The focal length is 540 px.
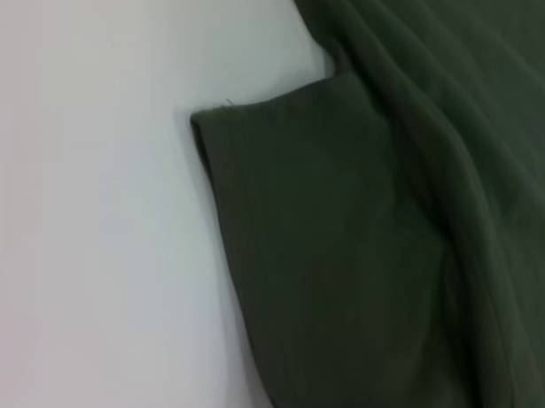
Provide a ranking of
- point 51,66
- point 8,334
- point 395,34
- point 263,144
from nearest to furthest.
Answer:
1. point 8,334
2. point 51,66
3. point 263,144
4. point 395,34

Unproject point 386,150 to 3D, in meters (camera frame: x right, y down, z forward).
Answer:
(0.051, -0.024, 0.242)

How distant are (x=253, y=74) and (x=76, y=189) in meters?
0.089

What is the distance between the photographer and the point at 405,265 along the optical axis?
0.236 m

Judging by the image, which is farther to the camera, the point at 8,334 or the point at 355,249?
the point at 355,249

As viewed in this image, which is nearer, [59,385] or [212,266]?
[59,385]

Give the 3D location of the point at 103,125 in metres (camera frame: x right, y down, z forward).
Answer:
(-0.058, -0.027, 0.185)

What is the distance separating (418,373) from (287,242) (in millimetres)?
79

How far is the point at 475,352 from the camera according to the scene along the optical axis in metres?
0.240

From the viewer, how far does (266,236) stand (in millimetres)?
204

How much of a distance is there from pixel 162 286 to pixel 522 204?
20.4 cm

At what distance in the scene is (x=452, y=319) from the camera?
0.242 meters

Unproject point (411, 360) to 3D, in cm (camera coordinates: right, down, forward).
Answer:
(5.7, 6.5, 22.4)

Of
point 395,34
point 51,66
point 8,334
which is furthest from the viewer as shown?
point 395,34

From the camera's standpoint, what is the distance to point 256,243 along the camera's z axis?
0.662ft

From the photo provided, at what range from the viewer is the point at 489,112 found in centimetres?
30.1

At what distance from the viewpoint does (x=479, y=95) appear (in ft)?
0.986

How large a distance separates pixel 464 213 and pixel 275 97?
0.098 metres

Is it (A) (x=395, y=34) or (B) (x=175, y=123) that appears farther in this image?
(A) (x=395, y=34)

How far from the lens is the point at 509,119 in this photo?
0.309 meters

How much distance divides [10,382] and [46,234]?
44 millimetres

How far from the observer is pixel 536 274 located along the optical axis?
0.280m

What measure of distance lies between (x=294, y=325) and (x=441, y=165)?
0.324 ft
